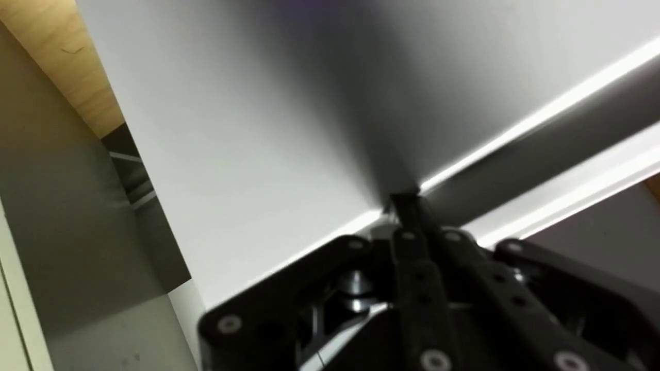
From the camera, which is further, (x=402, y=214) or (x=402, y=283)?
(x=402, y=214)

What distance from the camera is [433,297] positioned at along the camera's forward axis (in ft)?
0.294

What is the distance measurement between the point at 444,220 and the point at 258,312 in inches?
3.69

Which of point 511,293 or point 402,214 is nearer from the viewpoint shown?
point 511,293

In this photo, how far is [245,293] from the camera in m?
0.096

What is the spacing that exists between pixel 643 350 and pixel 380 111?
0.409ft

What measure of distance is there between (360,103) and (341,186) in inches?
1.59

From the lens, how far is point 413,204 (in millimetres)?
153

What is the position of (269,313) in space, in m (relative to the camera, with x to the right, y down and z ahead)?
(-0.015, 0.030, 0.089)

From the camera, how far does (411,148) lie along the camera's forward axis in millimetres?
173

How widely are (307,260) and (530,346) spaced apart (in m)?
0.059

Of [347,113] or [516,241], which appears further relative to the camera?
[347,113]

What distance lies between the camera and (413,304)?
0.282 feet

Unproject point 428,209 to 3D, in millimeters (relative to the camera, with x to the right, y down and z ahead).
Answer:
(38, 9, 150)

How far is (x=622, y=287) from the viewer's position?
10.1cm

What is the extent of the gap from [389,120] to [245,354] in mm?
123

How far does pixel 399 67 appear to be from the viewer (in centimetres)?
17.1

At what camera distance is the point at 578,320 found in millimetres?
103

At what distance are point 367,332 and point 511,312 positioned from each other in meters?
0.032

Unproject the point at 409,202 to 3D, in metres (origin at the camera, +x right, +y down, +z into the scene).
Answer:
(0.031, 0.006, 0.155)

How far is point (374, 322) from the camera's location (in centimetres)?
9.1
